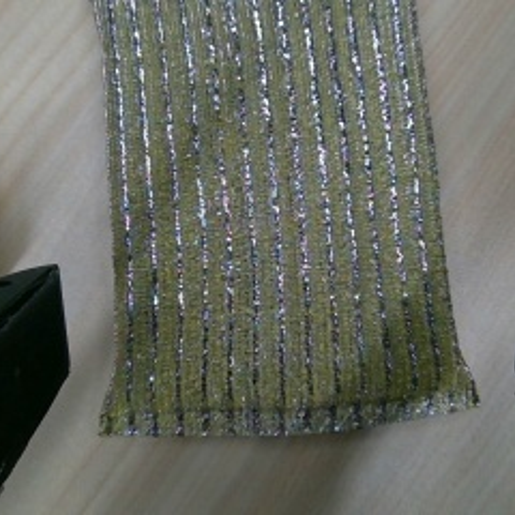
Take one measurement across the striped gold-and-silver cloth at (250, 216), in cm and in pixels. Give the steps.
Physical span ≈ 9.2 cm
Edges: (113, 218), (439, 214)
Apparent span = sqrt((439 - 113)^2 + (218 - 214)^2) = 326 px
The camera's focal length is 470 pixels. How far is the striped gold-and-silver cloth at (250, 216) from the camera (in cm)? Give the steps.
Depth = focal length * physical span / apparent span = 470 * 9.2 / 326 = 13.3 cm
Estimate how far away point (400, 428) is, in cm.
12.3
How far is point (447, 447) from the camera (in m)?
0.122
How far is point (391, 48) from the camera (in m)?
0.139
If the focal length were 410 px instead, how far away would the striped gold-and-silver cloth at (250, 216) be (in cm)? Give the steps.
Depth = focal length * physical span / apparent span = 410 * 9.2 / 326 = 11.6 cm
